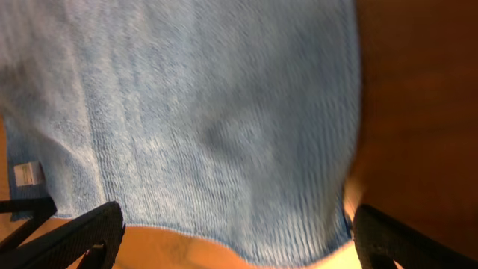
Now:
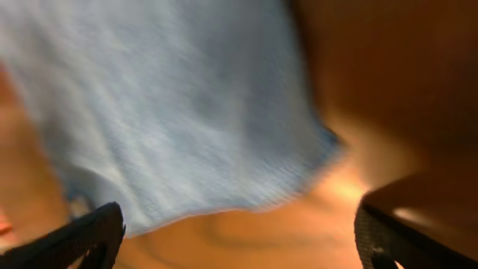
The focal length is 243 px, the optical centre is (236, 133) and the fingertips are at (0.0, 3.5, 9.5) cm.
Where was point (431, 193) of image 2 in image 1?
out of view
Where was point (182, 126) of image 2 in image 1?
[189, 144]
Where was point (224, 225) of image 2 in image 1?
[199, 251]
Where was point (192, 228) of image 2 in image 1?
[158, 239]
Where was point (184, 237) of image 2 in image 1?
[144, 245]
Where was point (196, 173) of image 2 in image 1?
[186, 194]
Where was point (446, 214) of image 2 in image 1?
out of view
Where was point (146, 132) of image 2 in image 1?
[143, 132]
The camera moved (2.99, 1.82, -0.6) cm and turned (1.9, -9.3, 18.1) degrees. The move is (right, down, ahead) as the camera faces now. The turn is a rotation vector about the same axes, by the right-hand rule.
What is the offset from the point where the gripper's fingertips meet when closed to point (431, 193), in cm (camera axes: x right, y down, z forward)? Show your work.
Same point in image 1: out of view, so can't triangulate
Depth by eye ≈ 7.8 cm
Right of the camera = (x - centre x) * depth / focal length = (431 - 236) * 7.8 / 243 = 6.3 cm
Down from the camera = (y - centre y) * depth / focal length = (193 - 133) * 7.8 / 243 = 1.9 cm
Offset = (right, down, depth) - fingertips = (6.3, 1.9, 7.8) - (0.0, 3.5, 9.5) = (6.3, -1.6, -1.7) cm
Would closing now pinch that exact spot? no
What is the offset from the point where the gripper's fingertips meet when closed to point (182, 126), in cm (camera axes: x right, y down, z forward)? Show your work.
Same point in image 1: (189, 144)
Lens distortion: small
With the camera's turn undone = (189, 144) rotated by (-1.9, 9.3, -18.1) degrees = (235, 159)
Shift in x = 235 - 182 = 53 px
Pixels from centre = 235 - 236 = -1 px
Depth = (focal length * move right - pixels from centre * move ahead) / shift = (243 * 2.99 - (-1) * (-0.6)) / 53 = (726.57 - 0.6) / 53 = 725.97 / 53 = 13.7 cm
Right of the camera = (x - centre x) * depth / focal length = (182 - 236) * 13.7 / 243 = -3.0 cm
Down from the camera = (y - centre y) * depth / focal length = (126 - 133) * 13.7 / 243 = -0.4 cm
Offset = (right, down, depth) - fingertips = (-3.0, -0.4, 13.7) - (0.0, 3.5, 9.5) = (-3.0, -3.9, 4.2) cm
Would closing now pinch that exact spot? no
